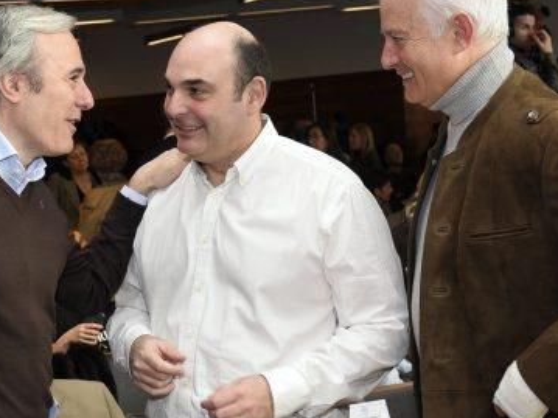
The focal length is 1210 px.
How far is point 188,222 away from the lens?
90.3 inches

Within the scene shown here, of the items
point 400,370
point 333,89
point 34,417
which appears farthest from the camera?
point 333,89

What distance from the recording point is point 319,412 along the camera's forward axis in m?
2.13

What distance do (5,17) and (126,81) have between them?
16.0 meters

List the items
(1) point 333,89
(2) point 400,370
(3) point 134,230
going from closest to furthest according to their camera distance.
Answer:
(3) point 134,230 < (2) point 400,370 < (1) point 333,89

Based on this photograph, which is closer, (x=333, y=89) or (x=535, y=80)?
(x=535, y=80)

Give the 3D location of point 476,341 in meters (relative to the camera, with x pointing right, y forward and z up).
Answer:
(0.31, 1.94, -0.21)

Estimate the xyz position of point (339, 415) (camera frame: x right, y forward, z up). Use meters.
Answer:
(0.11, 2.28, -0.39)

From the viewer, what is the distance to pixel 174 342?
88.0 inches

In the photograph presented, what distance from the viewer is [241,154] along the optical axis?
2.26 meters

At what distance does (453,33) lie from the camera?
1.95 metres

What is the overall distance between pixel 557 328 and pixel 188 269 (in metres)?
0.74

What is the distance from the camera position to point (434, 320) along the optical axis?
1.97 m

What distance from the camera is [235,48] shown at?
2.23 metres

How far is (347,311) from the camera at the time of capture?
7.11 ft

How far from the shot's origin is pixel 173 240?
7.58ft

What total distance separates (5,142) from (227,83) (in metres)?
0.43

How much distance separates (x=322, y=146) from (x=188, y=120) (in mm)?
7624

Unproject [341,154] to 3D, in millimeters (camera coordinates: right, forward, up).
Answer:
(471, 9346, 417)

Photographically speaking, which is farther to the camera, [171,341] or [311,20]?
[311,20]

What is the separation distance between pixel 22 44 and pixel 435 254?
784 mm

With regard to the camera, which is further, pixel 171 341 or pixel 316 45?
pixel 316 45

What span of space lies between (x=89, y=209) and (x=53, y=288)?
3803 mm
